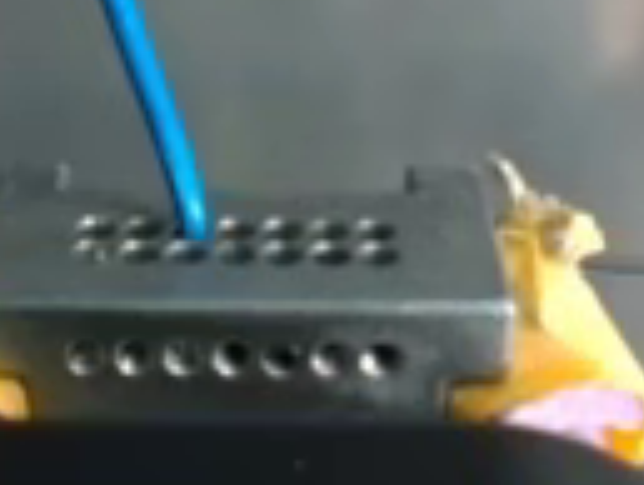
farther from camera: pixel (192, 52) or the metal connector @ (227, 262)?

pixel (192, 52)

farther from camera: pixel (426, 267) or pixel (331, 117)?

pixel (331, 117)

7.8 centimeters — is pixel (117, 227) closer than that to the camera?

no

